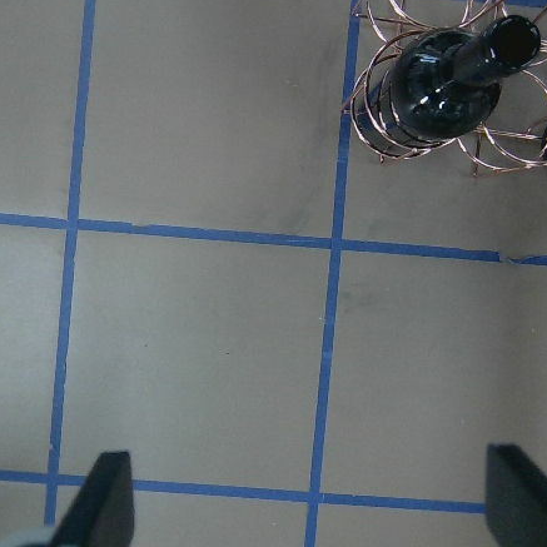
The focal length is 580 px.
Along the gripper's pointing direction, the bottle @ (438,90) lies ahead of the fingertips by 20.7 cm.
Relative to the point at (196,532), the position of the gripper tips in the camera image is higher.
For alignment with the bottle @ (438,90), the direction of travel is right.
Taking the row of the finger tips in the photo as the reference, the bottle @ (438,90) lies above it.
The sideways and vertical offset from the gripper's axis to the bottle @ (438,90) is 9.6 cm right and 13.5 cm up.
